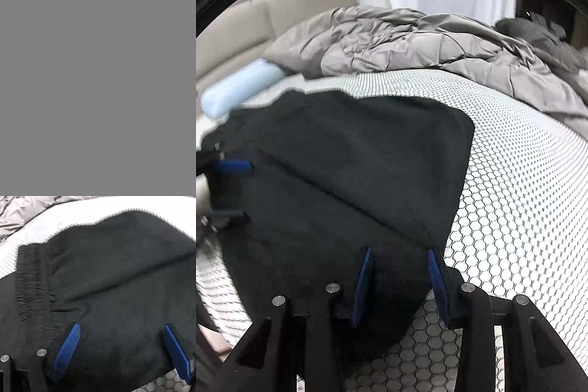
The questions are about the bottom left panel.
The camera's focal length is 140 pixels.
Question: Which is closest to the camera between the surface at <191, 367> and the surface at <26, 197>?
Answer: surface at <191, 367>

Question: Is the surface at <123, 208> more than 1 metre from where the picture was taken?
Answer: no

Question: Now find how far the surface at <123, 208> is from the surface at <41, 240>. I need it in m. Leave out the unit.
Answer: 0.340

